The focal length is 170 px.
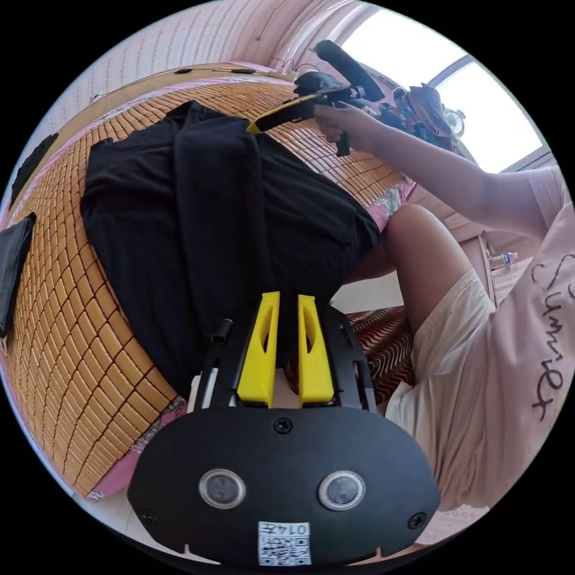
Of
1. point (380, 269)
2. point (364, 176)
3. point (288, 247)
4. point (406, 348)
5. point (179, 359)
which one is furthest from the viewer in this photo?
point (380, 269)

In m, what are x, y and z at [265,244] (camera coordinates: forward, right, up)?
(0.240, -0.035, 0.073)

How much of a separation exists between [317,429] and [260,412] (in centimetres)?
2.0

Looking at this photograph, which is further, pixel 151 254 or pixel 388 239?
pixel 388 239

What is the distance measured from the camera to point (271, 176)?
274 mm

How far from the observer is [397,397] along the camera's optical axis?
252mm

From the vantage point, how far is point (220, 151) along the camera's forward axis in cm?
23.2

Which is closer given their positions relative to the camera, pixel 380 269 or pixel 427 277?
pixel 427 277

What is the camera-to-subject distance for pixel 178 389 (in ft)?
0.517

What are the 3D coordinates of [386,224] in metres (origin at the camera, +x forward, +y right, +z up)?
(0.455, 0.308, 0.217)

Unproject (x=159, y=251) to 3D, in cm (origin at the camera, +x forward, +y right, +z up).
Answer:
(18.3, -17.5, 5.6)

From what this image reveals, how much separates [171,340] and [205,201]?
20.5 cm

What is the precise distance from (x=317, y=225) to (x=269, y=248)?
0.106m

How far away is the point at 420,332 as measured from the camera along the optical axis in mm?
329

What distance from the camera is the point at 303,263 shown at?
262mm

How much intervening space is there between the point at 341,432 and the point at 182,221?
27.8 cm

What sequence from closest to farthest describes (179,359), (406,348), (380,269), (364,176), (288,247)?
(179,359) → (288,247) → (406,348) → (364,176) → (380,269)

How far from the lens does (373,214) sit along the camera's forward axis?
0.387 m

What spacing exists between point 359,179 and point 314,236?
0.998 ft

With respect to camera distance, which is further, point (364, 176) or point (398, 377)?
point (364, 176)

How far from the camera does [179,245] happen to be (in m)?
0.196

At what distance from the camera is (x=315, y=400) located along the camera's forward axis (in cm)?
6.1

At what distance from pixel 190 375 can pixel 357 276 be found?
0.601 metres
